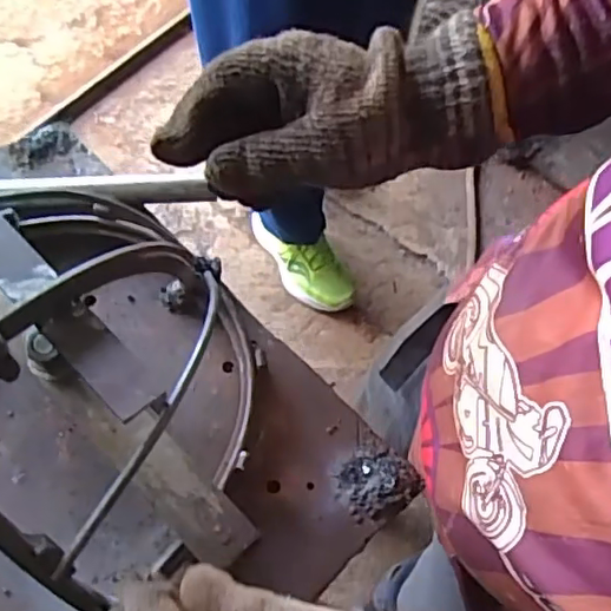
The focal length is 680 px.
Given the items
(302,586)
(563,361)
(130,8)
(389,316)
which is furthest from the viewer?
(130,8)

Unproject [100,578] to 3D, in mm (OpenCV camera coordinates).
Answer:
(-113, 150, 352)

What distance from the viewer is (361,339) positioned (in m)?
1.348

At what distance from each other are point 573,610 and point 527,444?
0.066m

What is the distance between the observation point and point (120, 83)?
1.570 meters

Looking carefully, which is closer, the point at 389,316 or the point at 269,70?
the point at 269,70

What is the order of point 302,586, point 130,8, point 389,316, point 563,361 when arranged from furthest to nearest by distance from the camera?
point 130,8
point 389,316
point 302,586
point 563,361

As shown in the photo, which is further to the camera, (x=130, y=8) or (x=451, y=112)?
(x=130, y=8)

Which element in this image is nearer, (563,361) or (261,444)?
(563,361)

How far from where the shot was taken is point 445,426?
0.330m

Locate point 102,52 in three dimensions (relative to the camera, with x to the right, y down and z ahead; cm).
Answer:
(-47.1, -56.8, 163.7)

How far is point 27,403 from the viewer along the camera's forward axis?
39.4 cm

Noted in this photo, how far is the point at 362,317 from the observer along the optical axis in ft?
4.591

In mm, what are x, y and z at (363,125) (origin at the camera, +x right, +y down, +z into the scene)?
(28, -87, 360)

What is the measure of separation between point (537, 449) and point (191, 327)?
22.9cm

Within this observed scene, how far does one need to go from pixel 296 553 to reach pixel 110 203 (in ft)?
0.810

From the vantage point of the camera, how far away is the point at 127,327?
1.375 feet

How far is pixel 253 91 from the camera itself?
37.0 cm

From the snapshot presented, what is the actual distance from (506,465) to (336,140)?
0.182 meters

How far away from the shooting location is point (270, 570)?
0.363 metres

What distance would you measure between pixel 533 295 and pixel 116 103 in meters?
1.434

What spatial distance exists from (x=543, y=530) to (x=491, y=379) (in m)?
0.065

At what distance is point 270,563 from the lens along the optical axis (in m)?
0.365
